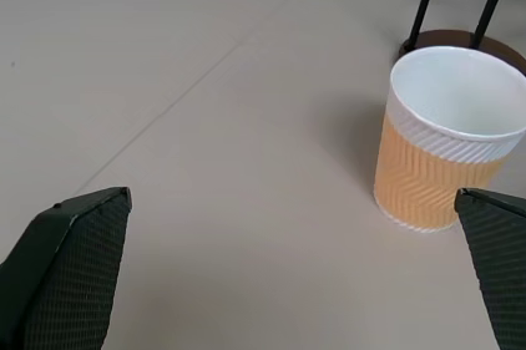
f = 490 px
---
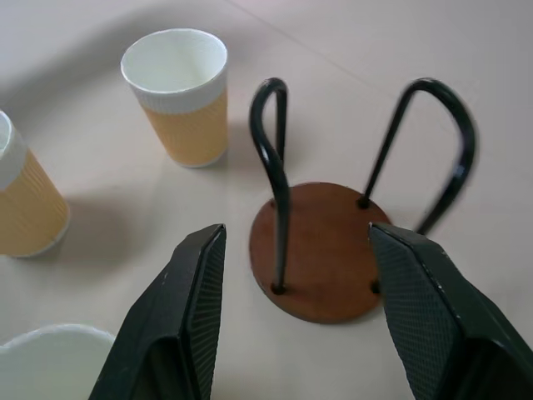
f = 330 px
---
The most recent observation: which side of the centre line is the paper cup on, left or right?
left
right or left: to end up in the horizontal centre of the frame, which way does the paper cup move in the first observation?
left
